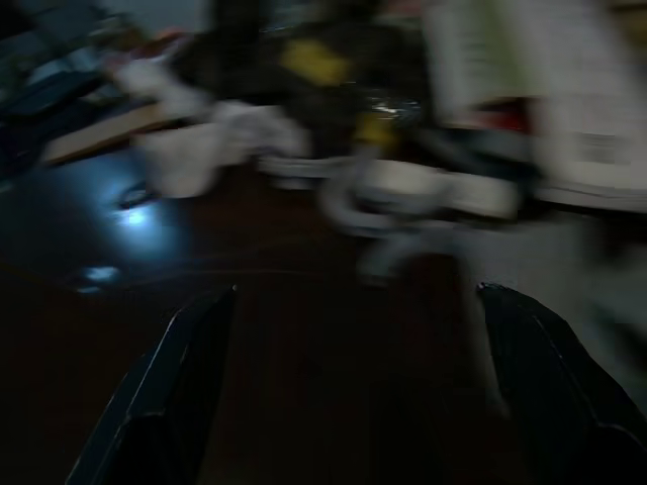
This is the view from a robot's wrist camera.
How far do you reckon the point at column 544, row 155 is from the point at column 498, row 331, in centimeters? 12.7 centimeters
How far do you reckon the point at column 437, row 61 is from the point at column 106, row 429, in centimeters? 25.4 centimeters
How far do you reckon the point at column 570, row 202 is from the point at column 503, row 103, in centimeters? 6.1 centimeters
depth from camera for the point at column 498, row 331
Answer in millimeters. 99 millimeters
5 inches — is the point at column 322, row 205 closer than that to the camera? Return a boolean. False
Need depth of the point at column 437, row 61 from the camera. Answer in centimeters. 25.0 centimeters
